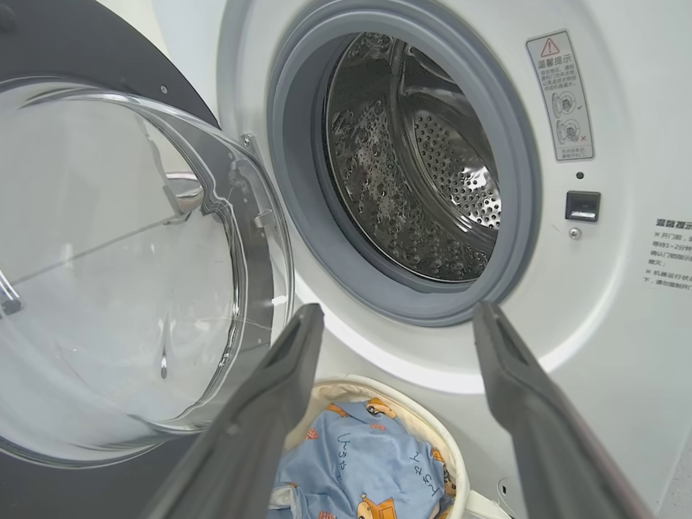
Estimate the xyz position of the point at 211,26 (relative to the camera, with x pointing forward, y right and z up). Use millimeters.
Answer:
(430, -145, 254)

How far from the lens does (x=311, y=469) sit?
464mm

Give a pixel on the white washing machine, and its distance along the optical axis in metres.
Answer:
(648,97), 0.191 metres

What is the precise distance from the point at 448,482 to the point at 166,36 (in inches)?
25.08

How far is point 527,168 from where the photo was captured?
10.71 inches

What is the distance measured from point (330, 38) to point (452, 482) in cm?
48.6

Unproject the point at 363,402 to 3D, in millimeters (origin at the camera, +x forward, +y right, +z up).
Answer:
(538, 25, -201)

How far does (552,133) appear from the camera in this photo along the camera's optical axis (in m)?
0.251

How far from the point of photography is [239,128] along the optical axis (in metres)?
0.513

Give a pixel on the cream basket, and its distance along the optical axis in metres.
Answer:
[438,438], 0.444 metres

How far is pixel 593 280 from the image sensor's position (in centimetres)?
27.3

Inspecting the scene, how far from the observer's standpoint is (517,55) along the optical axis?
244 mm

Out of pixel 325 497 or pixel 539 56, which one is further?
pixel 325 497

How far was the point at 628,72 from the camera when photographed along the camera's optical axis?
192mm

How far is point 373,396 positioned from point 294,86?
41.0 cm

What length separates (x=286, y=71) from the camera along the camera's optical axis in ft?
1.328

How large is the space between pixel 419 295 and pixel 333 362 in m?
0.220

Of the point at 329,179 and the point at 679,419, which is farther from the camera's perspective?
the point at 329,179

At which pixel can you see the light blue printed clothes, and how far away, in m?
(361, 485), 0.428 m

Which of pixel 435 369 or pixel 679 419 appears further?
pixel 435 369
